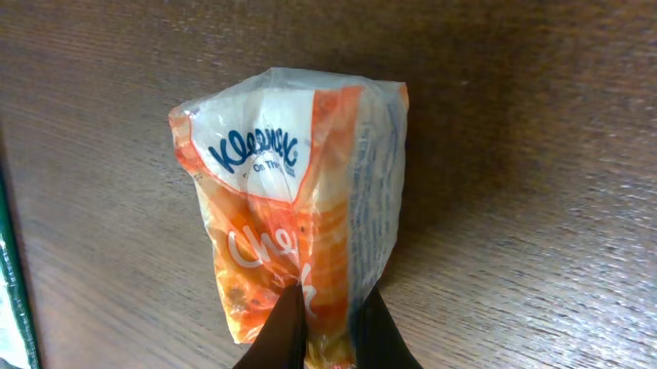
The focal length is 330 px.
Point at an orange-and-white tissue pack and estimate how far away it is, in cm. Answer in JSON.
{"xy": [288, 142], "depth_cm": 6.7}
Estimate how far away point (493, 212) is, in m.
0.079
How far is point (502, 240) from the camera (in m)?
0.080
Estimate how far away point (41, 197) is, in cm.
16.5
